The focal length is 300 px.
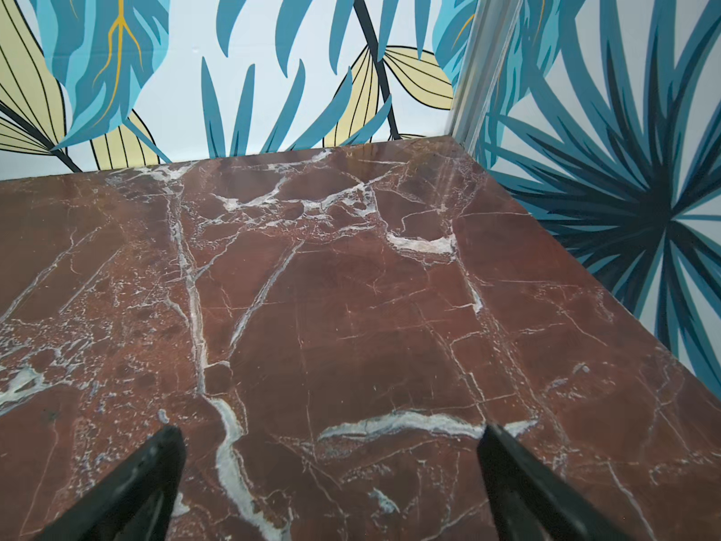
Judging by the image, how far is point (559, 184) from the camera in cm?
35.4

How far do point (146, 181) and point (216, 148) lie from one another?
10.5 centimetres

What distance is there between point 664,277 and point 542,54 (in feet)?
0.79

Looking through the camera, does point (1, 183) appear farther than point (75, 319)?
Yes

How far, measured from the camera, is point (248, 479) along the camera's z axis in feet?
0.52

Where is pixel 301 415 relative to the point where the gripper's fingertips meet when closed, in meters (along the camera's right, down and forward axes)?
(-0.027, 0.033, 0.088)

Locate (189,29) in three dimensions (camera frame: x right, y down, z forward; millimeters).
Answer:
(-186, -245, 307)

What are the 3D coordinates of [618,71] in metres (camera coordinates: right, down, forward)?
(0.221, -0.161, 0.285)

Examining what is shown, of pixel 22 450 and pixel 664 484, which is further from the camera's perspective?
pixel 664 484

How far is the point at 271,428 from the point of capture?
177 millimetres

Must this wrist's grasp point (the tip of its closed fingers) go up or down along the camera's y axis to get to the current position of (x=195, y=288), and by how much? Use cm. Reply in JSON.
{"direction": "up", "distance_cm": 3.5}

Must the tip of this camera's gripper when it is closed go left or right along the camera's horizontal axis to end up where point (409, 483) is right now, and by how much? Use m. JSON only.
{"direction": "right", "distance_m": 0.035}

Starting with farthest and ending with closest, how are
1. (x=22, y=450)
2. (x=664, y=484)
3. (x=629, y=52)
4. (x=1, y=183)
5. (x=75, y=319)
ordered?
(x=1, y=183) → (x=629, y=52) → (x=75, y=319) → (x=664, y=484) → (x=22, y=450)

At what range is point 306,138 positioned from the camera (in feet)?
1.39

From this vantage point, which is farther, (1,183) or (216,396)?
(1,183)

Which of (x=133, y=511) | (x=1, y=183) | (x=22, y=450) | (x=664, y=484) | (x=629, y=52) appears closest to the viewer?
(x=133, y=511)

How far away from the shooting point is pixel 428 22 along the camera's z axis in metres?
0.38

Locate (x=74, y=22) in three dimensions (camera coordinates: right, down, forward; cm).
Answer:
(-29.0, -23.4, 27.3)

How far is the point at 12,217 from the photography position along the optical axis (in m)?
0.27

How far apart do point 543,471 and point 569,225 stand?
0.33 meters

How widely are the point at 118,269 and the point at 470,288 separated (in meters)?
0.30

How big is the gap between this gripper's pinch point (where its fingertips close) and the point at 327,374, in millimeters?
109

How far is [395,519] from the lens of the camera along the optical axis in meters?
0.16

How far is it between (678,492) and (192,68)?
20.13 inches

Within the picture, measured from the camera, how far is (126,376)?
186 millimetres

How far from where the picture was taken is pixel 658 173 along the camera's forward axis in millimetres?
272

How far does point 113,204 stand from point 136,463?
12.60 inches
